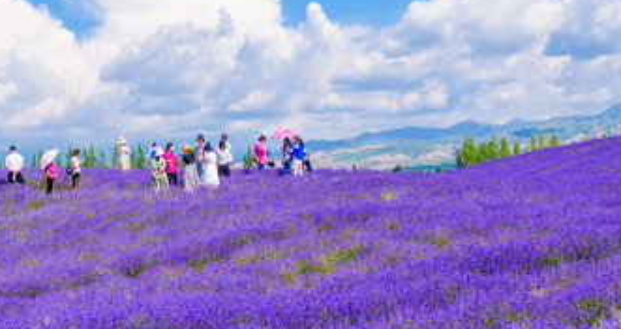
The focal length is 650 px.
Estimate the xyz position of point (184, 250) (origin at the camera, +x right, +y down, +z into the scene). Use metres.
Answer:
(-1.83, 1.26, 9.16)

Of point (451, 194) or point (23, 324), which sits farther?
point (451, 194)

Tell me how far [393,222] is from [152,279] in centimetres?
403

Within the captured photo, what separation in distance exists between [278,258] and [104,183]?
1704 cm

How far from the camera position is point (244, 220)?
37.8ft

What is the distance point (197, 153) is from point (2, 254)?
10.1m

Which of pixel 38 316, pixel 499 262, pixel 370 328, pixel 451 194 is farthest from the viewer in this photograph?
pixel 451 194

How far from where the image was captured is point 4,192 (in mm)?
21708

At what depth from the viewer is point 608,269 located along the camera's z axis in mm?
5869

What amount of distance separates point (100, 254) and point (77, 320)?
4.87 m

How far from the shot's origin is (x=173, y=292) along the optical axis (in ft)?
21.8

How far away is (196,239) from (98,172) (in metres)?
19.7

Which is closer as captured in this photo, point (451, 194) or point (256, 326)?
point (256, 326)

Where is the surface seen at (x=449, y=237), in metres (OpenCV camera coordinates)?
(1.76, 0.97, 8.75)

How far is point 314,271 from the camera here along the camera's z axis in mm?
7678

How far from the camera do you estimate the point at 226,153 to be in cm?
2393

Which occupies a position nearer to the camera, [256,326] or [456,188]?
[256,326]

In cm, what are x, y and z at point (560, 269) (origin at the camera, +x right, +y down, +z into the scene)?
(224, 98, 631)

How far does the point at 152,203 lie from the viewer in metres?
15.6

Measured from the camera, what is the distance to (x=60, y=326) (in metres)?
5.26

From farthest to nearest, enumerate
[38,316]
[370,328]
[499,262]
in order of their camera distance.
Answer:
[499,262]
[38,316]
[370,328]

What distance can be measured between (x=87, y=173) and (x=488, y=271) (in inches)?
920

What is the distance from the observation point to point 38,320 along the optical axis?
5616mm
